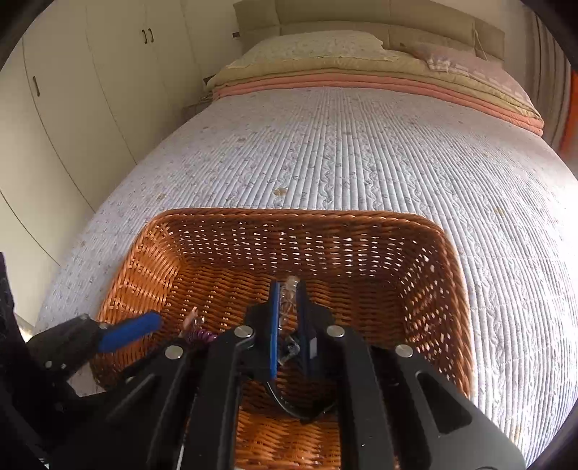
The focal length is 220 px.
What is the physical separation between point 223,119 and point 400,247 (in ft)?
2.025

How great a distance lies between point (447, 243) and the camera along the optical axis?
0.454 feet

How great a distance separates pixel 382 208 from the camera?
10.26 inches

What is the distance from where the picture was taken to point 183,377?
58 millimetres

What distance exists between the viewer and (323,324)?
0.282 feet

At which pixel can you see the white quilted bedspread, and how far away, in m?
(361, 145), 0.374 m

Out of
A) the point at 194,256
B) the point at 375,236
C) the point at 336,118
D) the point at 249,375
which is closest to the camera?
the point at 249,375

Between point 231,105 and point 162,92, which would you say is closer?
point 231,105

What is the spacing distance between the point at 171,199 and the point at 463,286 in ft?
1.325

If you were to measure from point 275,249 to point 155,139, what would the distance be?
1.482 meters

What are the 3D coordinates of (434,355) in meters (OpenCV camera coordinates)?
(0.100, 0.081, 0.110)

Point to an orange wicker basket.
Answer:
(361, 224)

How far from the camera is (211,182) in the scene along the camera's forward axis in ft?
1.157

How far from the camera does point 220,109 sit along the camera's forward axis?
68.4cm

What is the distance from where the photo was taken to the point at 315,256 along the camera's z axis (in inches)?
7.58

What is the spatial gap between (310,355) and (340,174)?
0.288 metres

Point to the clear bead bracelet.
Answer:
[289,289]

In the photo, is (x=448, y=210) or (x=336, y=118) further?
(x=336, y=118)

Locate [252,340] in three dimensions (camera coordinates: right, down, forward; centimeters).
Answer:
(-1.3, 3.9, 7.6)

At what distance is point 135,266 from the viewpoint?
0.590 ft
